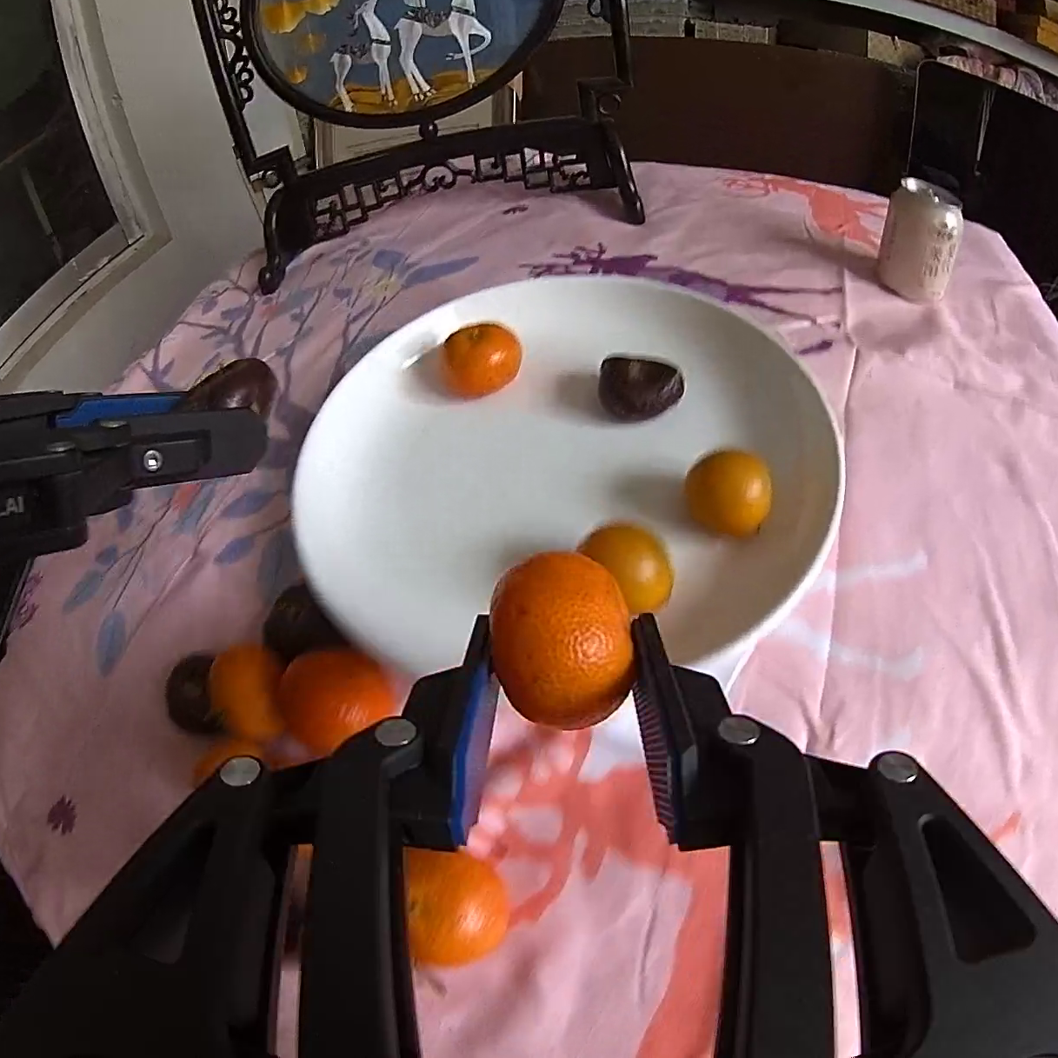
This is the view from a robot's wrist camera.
Carrying the small orange at [482, 357] to the tangerine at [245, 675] means a horizontal move to the left in the frame.
If the robot picked up the white plate at [419, 495], it would carry it to the tangerine by moving it to the left in the frame.
Which way the tangerine moves to reach the orange fruit at [559, 616], left or right in the image: right.
Vertical direction of the small orange at [482, 357] from the tangerine in the frame: up
The tangerine is the target; the vertical direction the white plate at [419, 495] needs to travel in the image is down.
the tangerine is the destination; in depth from the camera, the white plate at [419, 495] goes closer
the depth move for the small orange at [482, 357] to reach the tangerine, relative to the camera, is closer
